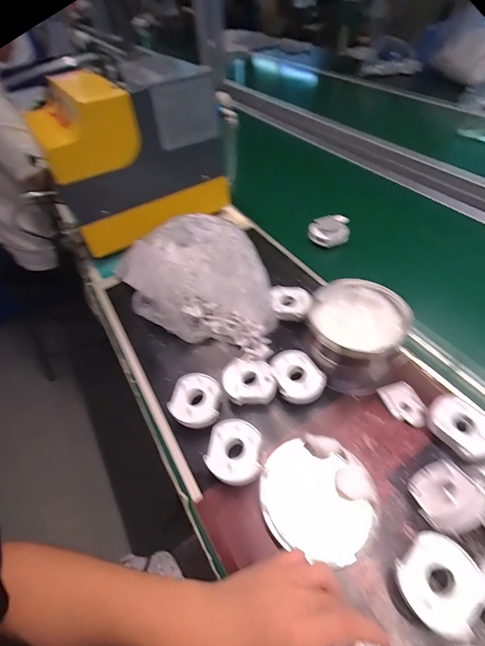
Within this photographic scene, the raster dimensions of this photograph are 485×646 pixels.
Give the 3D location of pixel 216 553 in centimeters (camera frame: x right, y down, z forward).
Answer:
(-2.9, 25.4, 36.9)

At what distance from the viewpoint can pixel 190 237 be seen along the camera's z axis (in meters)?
0.591

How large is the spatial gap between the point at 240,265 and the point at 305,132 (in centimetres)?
50.8

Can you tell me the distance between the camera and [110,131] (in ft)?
1.961

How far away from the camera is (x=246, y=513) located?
38.6 centimetres

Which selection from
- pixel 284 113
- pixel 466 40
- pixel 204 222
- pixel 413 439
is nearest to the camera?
pixel 413 439

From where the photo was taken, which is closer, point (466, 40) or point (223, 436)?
point (223, 436)

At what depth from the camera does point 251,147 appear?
33.09 inches

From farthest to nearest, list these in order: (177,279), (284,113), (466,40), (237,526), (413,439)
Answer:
(466,40) > (284,113) > (177,279) > (413,439) > (237,526)

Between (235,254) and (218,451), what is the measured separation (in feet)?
1.069

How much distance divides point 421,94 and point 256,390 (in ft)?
5.888

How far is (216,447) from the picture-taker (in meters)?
0.413

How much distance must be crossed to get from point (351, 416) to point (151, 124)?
1.933ft

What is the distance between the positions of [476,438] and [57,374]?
1.551 m

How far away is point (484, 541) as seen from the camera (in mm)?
350

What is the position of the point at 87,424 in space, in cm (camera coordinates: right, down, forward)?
(-70.1, 46.0, 152.0)

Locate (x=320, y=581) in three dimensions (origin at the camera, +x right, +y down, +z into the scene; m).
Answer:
(0.068, 0.225, 0.291)

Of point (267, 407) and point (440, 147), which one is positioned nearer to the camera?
point (267, 407)

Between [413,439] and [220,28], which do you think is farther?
[220,28]

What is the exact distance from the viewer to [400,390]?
46.4 centimetres

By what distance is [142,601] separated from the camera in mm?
293

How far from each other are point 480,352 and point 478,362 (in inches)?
1.24

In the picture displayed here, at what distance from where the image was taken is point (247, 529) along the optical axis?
0.376 metres
